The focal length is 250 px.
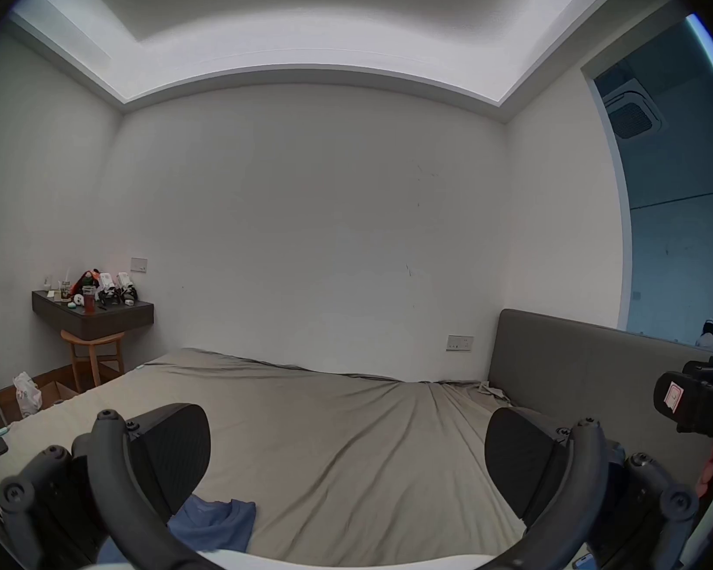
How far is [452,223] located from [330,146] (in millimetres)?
871

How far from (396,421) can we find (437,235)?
1025 mm

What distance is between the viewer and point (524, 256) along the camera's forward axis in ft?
4.189

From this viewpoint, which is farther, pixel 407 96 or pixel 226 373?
pixel 407 96

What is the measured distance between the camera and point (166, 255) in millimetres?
1306

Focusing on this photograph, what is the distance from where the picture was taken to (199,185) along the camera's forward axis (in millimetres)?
1303

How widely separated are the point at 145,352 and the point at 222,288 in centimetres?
87.2

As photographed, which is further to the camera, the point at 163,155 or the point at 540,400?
the point at 163,155

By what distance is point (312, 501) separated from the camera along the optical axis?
45.5 centimetres

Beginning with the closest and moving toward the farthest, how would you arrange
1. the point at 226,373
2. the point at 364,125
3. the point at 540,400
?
the point at 540,400 < the point at 226,373 < the point at 364,125

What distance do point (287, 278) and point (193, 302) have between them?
0.647m

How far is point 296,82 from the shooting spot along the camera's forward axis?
130.7 cm

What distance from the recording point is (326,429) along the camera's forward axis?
2.652 feet

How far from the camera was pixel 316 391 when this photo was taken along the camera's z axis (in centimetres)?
111.5

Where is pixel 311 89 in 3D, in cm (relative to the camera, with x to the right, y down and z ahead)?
(-29.7, -133.1, 131.8)

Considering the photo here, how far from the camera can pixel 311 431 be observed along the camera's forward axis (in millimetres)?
778

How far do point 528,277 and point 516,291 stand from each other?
0.135 m

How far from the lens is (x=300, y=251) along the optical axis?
1.354 metres

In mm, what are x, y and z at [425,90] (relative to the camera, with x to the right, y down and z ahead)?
(468, -1307, 1288)

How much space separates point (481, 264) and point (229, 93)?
2.120 metres

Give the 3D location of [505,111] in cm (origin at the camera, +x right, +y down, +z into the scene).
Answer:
(106.8, -124.0, 127.4)

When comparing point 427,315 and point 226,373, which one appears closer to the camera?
point 226,373

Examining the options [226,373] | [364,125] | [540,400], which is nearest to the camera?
[540,400]
